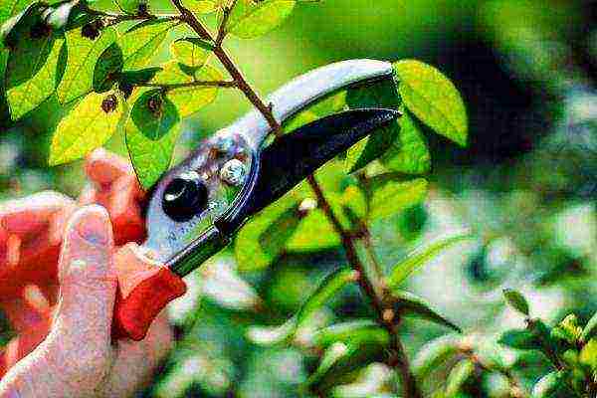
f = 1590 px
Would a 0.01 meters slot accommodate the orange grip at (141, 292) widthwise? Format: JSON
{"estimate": false}
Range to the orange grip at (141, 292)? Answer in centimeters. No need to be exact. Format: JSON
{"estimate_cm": 57}
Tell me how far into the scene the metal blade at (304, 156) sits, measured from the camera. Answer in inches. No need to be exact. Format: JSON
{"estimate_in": 22}
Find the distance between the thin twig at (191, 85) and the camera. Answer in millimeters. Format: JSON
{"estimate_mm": 538}
